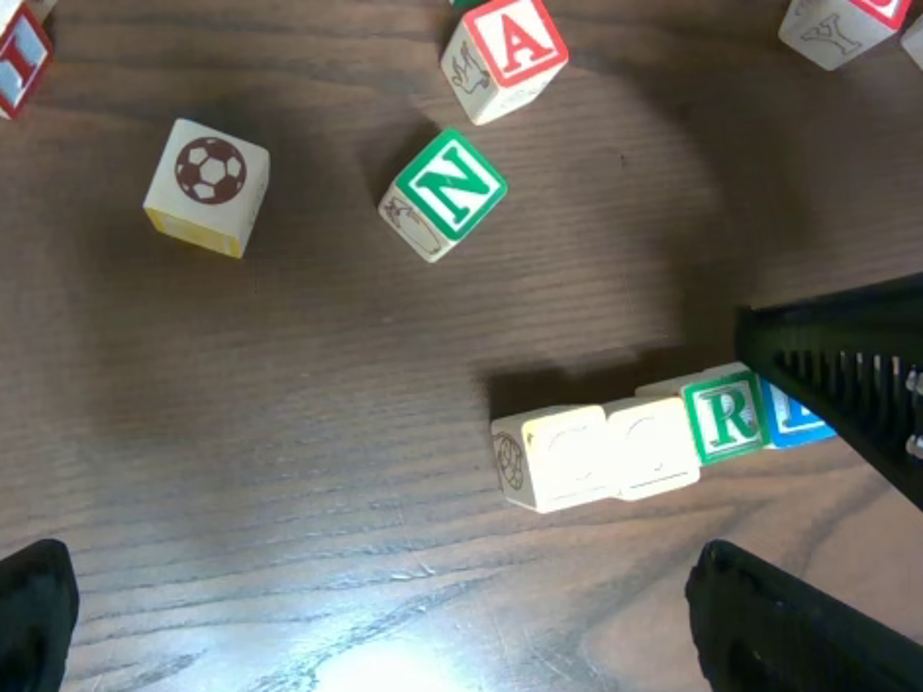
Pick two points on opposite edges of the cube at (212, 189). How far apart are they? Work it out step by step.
Real size ≈ 3.2 cm
Edges: (157, 170), (259, 206)
Size in the image = √((259 − 157)² + (206 − 170)²) = 108 px
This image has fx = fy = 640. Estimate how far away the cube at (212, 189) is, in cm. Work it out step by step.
Depth = focal length × real size / size in the image = 640 × 3.2 / 108 = 19.0 cm
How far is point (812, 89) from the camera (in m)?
0.272
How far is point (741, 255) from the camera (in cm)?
25.9
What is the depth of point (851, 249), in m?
0.268
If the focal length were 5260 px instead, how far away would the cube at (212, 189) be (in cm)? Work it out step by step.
Depth = focal length × real size / size in the image = 5260 × 3.2 / 108 = 155.9 cm
